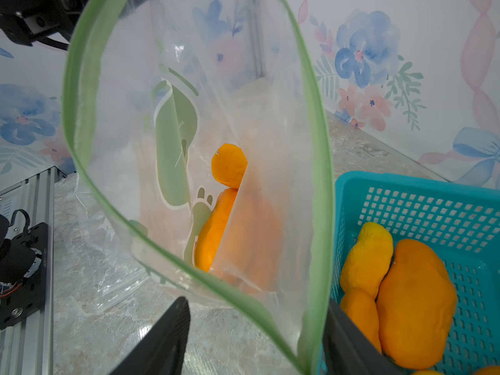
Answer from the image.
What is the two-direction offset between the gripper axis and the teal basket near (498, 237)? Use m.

right 0.333 / down 0.100

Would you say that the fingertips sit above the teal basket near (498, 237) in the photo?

no

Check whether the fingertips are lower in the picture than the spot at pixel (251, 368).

no

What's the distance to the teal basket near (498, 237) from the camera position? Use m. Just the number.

0.291

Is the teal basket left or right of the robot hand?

right

